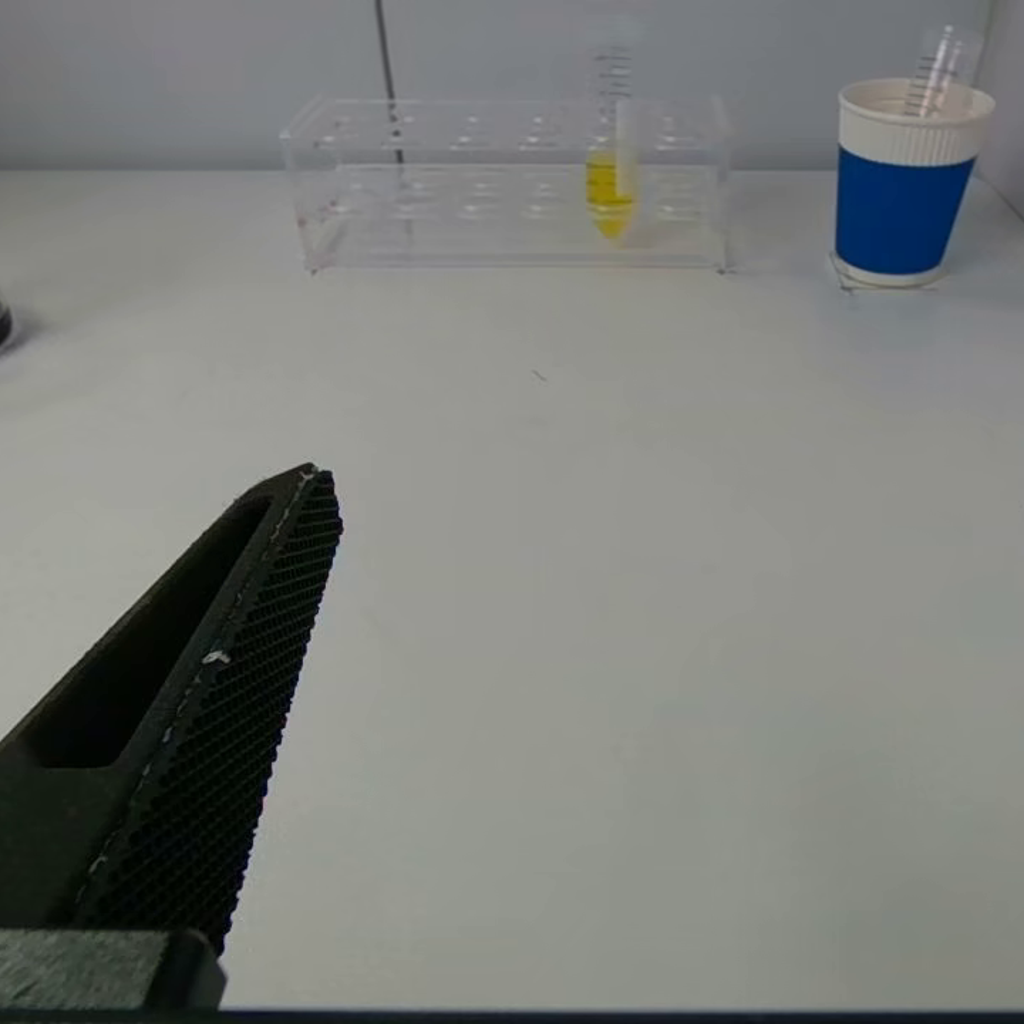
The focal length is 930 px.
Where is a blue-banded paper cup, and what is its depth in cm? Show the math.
Location: (909, 154)
Edge pixels: (911, 286), (916, 115)
Size in pixels = √((916 - 911)² + (286 - 115)²) = 171 px
Real size ≈ 9.0 cm
Distance = focal length · real size / size in pixels = 930 · 9.0 / 171 = 48.9 cm
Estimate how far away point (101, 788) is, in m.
0.07
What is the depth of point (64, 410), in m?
0.41
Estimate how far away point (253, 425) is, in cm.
39.5
